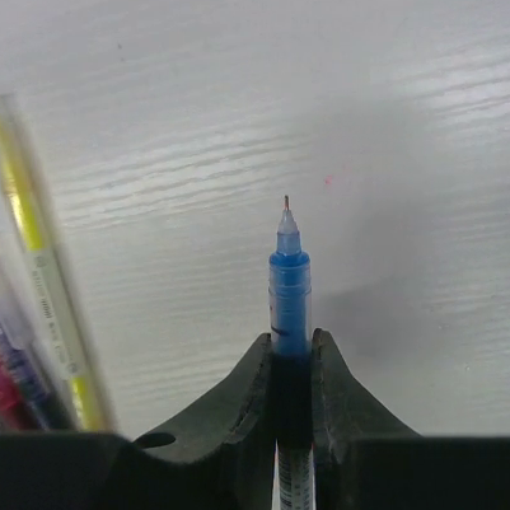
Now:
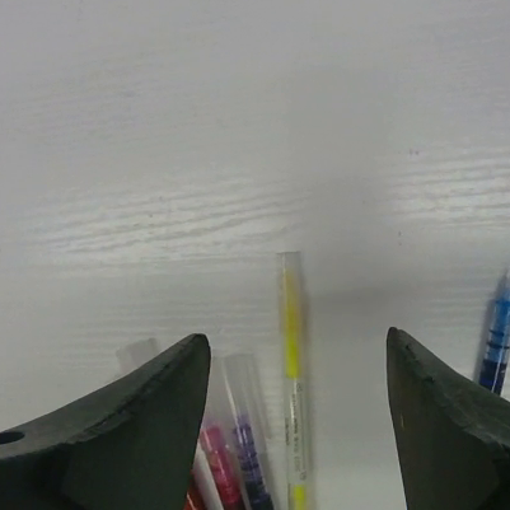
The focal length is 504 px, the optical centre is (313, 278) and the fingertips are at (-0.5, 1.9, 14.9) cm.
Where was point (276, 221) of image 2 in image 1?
out of view
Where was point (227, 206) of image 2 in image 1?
out of view
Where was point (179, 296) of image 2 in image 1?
out of view
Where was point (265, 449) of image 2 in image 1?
[31, 342]
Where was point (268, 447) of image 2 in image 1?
[36, 339]
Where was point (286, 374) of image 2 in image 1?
[25, 247]
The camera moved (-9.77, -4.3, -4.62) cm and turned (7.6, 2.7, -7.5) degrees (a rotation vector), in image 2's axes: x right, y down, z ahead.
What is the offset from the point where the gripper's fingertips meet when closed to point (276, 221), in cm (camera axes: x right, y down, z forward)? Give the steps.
In image 1: out of view, so can't triangulate
Depth by eye ~ 21.4 cm
Right of the camera = (x - centre x) * depth / focal length = (276 - 313) * 21.4 / 504 = -1.6 cm
Down from the camera = (y - centre y) * depth / focal length = (221 - 278) * 21.4 / 504 = -2.4 cm
Offset = (right, down, depth) - fingertips = (-1.6, -2.4, 21.4) - (-0.5, 1.9, 14.9) = (-1.1, -4.3, 6.5) cm
If I closed now, would that point be between the fingertips? no
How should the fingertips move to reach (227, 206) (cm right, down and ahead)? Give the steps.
In image 1: out of view, so can't triangulate
Depth by eye ~ 21.5 cm
Right of the camera = (x - centre x) * depth / focal length = (227 - 313) * 21.5 / 504 = -3.7 cm
Down from the camera = (y - centre y) * depth / focal length = (206 - 278) * 21.5 / 504 = -3.1 cm
Offset = (right, down, depth) - fingertips = (-3.7, -3.1, 21.5) - (-0.5, 1.9, 14.9) = (-3.2, -5.0, 6.6) cm
If I closed now, would that point be between the fingertips? no
